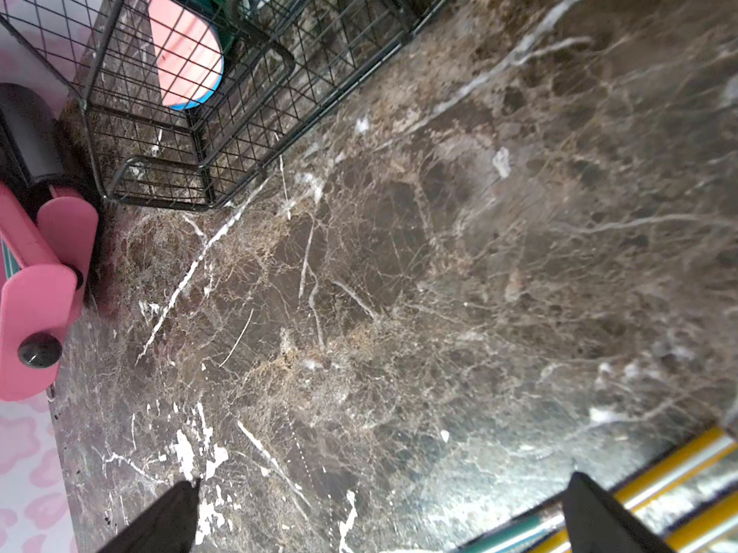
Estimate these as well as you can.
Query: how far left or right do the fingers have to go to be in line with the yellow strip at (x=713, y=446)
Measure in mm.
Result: Looks like 108 mm to the right.
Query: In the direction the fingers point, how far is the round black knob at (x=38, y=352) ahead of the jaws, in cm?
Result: 20.1 cm along the approach axis.
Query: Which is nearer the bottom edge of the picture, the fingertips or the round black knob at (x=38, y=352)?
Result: The fingertips are nearer the bottom of the picture than the round black knob at (x=38, y=352).
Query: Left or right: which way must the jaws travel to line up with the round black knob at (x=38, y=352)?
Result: Left, as far as I can tell.
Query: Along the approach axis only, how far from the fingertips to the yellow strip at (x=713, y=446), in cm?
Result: I'd say 1.9 cm.
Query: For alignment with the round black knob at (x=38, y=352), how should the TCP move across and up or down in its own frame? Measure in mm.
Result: It's 305 mm to the left and 90 mm down.
